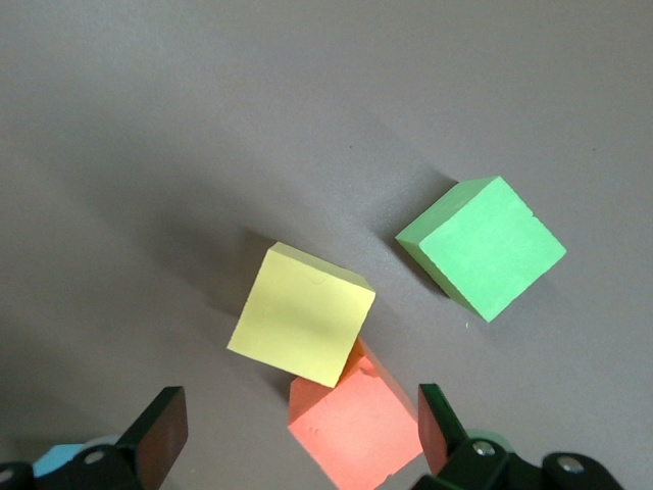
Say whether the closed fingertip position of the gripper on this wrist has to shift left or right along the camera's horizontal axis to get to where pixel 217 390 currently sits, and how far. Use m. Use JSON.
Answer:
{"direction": "left", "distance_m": 0.066}

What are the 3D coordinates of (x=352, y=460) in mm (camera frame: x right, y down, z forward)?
(13, 117, 215)

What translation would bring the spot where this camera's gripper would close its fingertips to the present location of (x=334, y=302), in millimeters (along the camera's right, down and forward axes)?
(14, -30, 50)

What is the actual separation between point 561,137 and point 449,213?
0.387 feet

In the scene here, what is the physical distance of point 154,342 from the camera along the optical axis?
0.874 ft

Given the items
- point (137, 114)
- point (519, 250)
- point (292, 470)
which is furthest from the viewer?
point (292, 470)

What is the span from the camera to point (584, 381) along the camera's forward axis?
28.1cm

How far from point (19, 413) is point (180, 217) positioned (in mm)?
174

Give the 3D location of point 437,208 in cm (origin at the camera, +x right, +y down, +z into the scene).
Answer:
(6.7, -2.4, 24.5)

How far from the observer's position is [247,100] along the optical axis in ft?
0.837

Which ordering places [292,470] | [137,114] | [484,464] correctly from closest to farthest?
[484,464], [137,114], [292,470]

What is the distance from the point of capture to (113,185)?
0.841 ft

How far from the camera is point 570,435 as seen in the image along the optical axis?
0.284 m

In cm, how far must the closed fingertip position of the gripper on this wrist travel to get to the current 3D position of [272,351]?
5.4

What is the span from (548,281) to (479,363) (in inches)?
2.97

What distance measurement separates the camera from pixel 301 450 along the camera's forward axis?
10.92 inches

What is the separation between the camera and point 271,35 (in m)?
0.252

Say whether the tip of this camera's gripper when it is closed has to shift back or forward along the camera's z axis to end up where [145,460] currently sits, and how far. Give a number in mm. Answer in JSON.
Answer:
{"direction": "back", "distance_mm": 48}

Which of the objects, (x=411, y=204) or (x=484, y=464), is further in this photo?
(x=411, y=204)

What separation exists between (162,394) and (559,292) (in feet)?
0.853

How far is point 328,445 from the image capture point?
0.704ft

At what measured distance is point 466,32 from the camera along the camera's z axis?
25.7cm

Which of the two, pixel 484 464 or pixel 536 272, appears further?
pixel 536 272

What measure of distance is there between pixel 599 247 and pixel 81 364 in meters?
0.366

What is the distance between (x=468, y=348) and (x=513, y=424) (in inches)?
2.62

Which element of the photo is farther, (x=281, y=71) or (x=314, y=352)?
(x=281, y=71)

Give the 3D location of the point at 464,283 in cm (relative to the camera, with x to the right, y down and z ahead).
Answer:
(7.3, 2.0, 21.3)
